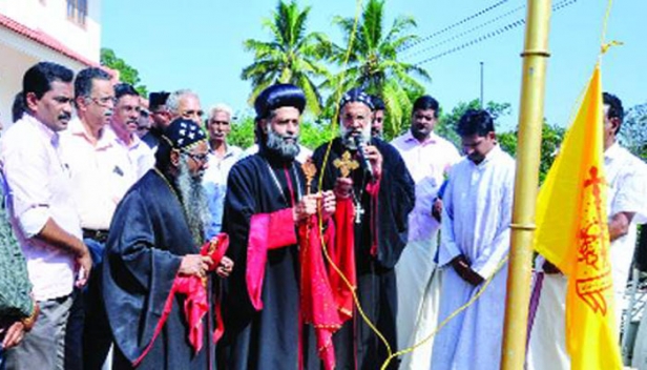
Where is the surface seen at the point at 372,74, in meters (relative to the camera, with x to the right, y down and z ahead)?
(2.43, -5.52, 39.03)

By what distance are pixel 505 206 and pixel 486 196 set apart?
16cm

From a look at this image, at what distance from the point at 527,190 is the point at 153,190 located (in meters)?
2.49

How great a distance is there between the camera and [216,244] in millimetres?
4457

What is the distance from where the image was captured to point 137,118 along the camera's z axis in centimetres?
604

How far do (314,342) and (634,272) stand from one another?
116 inches

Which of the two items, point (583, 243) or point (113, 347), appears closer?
point (583, 243)

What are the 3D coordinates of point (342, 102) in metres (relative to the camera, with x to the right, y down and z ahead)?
(0.14, -0.60, 5.67)

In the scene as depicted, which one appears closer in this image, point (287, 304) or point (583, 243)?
point (583, 243)

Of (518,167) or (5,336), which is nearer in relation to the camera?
(518,167)

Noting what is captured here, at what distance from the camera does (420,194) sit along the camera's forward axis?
278 inches

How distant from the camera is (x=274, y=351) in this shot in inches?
189

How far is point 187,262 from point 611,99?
3.03 m

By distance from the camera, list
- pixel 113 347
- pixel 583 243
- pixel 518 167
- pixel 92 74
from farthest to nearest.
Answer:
pixel 92 74 > pixel 113 347 > pixel 583 243 > pixel 518 167

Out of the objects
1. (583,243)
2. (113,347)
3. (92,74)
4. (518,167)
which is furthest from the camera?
(92,74)

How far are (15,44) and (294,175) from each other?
12.6 m

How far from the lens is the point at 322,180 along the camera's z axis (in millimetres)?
5562

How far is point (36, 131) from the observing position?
13.7 feet

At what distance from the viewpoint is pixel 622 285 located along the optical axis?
5.40 meters

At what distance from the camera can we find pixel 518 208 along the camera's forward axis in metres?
2.34

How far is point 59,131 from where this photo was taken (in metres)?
4.45

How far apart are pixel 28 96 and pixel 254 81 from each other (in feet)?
123

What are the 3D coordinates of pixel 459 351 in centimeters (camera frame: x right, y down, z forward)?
(102, 125, 588)
